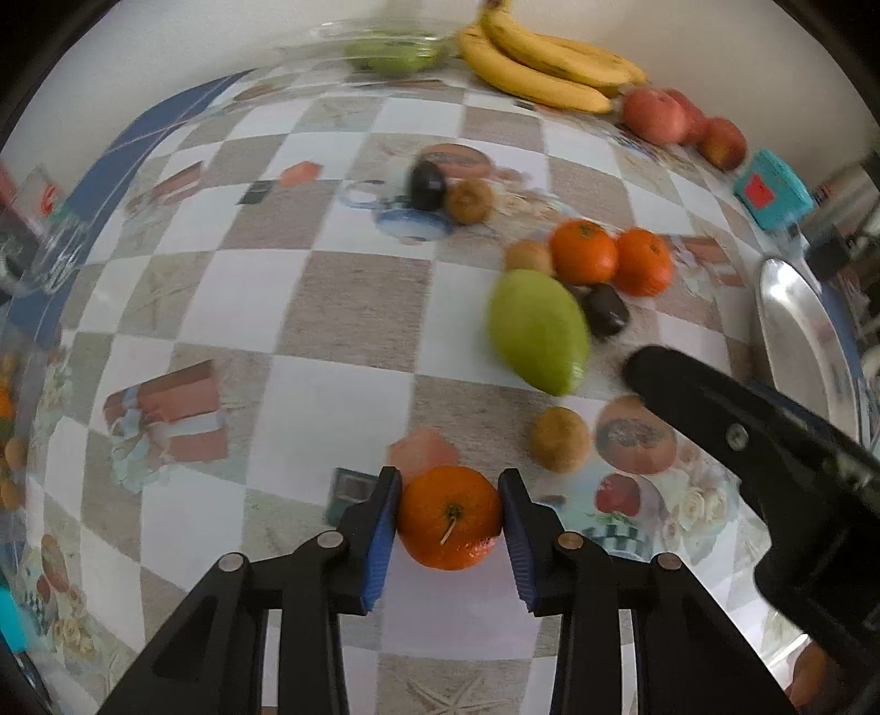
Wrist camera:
vertically in the picture, does the round orange fruit seen at (450, 507) go down or up to reach the green fruit seen at (539, 334)? up
Is the 10 centimetres opening of the gripper wide enough for the green fruit seen at (539, 334)? yes
